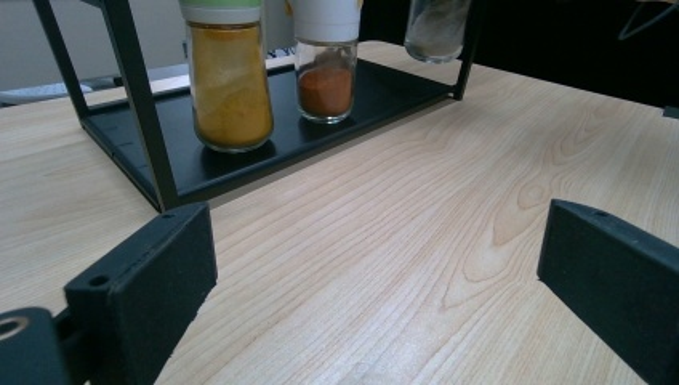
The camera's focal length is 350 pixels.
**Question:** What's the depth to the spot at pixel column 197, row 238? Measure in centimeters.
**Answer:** 8.4

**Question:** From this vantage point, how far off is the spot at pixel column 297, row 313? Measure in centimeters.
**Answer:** 19.0

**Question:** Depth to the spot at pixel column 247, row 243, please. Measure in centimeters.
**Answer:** 23.3

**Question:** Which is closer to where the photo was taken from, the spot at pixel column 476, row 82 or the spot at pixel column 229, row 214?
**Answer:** spot at pixel column 229, row 214

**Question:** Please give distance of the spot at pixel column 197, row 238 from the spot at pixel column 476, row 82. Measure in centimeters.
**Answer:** 57.2

